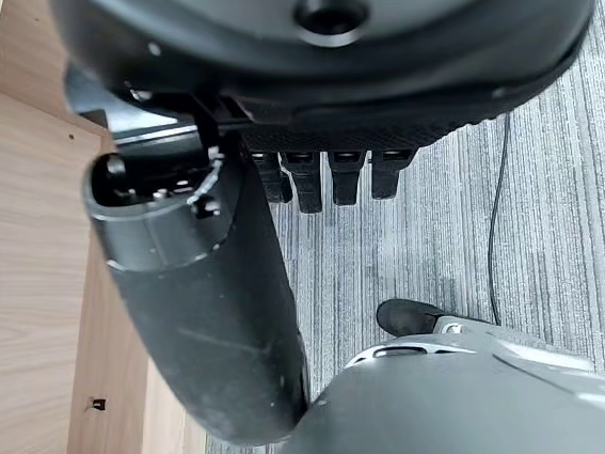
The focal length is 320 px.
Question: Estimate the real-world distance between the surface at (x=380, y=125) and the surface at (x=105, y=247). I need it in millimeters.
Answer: The distance is about 53 mm.

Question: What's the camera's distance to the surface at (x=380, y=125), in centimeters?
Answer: 6.2 cm, roughly.

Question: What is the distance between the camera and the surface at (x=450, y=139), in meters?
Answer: 0.582 m.

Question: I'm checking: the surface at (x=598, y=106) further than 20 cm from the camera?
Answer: Yes

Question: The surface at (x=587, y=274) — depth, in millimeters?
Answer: Roughly 476 mm.

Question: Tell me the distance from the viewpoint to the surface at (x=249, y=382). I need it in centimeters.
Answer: The surface at (x=249, y=382) sits about 7.4 cm away.

